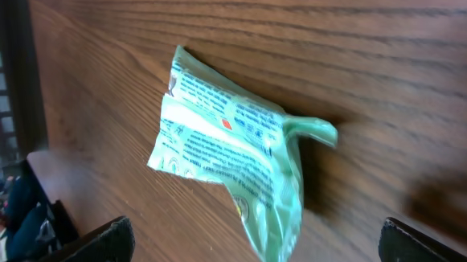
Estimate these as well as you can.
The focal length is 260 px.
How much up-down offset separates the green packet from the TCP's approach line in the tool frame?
In the gripper's frame, the green packet sits relative to its pointing line, up or down, at 12 millimeters up.
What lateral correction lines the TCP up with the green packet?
The lateral offset of the green packet from the gripper fingertips is 14 millimeters to the left.
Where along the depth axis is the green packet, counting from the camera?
The distance between the lens and the green packet is 137 millimeters.
